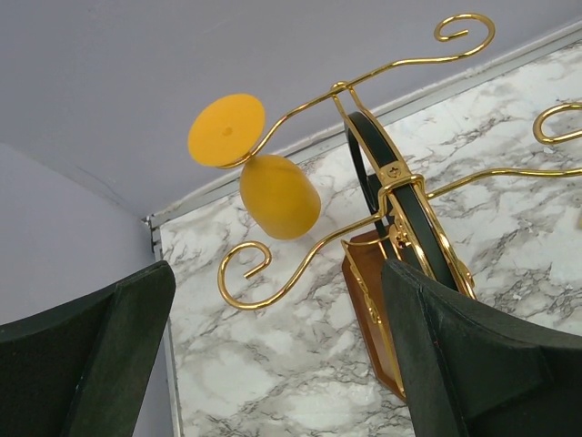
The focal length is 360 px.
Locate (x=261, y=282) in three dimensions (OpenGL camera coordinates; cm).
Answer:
(-4.8, -8.7, -52.6)

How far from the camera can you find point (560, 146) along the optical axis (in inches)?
18.38

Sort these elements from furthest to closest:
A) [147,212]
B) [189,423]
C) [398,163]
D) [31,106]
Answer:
[147,212] → [189,423] → [31,106] → [398,163]

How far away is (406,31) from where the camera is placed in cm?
48.1

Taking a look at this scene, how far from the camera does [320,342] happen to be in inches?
18.35

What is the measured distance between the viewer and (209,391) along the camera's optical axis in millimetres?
487

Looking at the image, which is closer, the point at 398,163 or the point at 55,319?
the point at 55,319

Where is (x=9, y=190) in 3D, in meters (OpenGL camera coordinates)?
(-0.347, 0.040, -0.430)

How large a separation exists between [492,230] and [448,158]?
12.1 cm

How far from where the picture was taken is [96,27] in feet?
1.225

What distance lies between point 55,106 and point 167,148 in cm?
15.2

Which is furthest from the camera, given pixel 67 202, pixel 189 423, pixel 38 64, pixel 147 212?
pixel 147 212

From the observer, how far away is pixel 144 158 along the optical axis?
0.549m

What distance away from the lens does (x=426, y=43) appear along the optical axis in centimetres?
50.5

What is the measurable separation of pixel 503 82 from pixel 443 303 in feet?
1.853

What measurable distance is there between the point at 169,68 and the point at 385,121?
329mm

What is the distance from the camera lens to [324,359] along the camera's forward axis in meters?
0.457

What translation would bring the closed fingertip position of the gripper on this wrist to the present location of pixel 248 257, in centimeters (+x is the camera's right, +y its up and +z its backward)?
(-6.3, -3.4, -40.0)

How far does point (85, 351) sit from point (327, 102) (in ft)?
1.736

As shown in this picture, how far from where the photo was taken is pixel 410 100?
1.877 feet

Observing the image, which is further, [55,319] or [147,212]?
[147,212]

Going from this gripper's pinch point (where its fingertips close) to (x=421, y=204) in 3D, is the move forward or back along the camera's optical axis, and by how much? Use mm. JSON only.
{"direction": "forward", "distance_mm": 45}

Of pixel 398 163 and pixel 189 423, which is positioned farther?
pixel 189 423

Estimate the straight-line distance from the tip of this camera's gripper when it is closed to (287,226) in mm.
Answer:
245

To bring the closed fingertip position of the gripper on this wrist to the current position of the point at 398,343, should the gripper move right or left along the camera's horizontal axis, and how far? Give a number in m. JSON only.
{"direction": "right", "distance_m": 0.045}

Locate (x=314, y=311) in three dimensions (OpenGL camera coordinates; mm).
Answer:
(27, -120, -484)

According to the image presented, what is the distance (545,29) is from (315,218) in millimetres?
474
